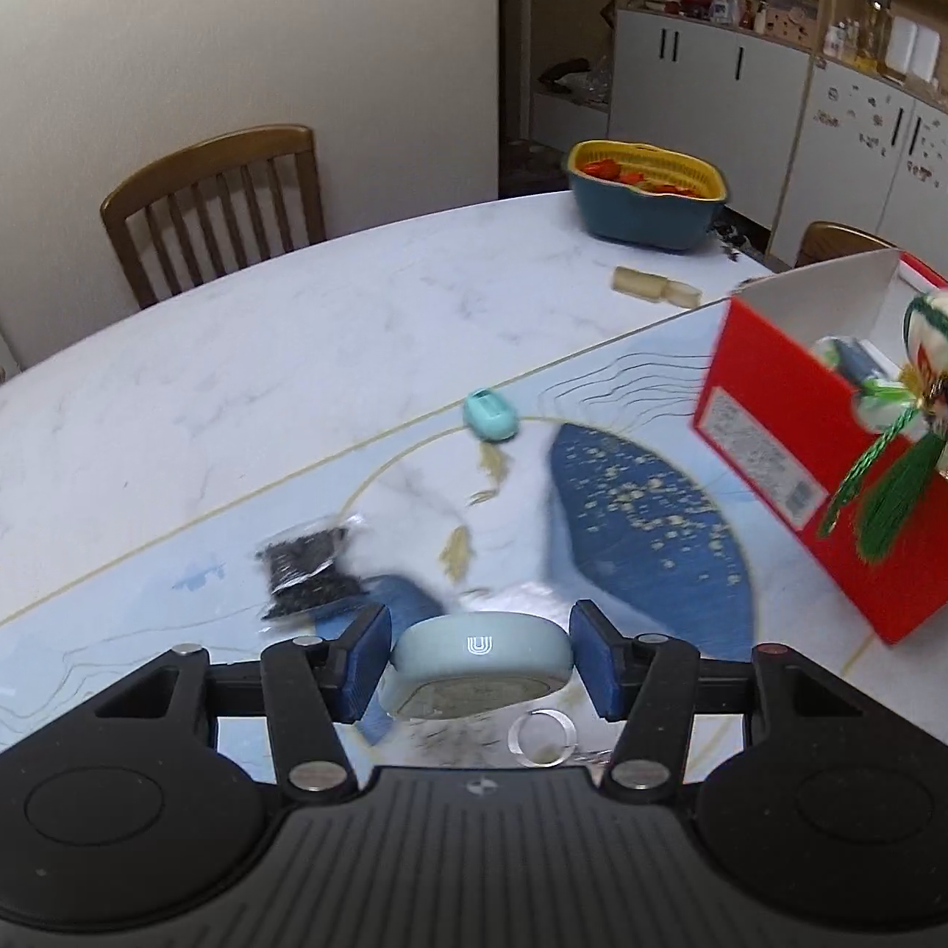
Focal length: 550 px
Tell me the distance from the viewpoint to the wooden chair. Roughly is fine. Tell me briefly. 947mm or so.
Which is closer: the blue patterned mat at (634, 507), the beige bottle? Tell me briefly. It's the blue patterned mat.
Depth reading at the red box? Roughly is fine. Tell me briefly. The red box sits about 289mm away.
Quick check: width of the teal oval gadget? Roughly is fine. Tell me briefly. I'd put it at 40mm.
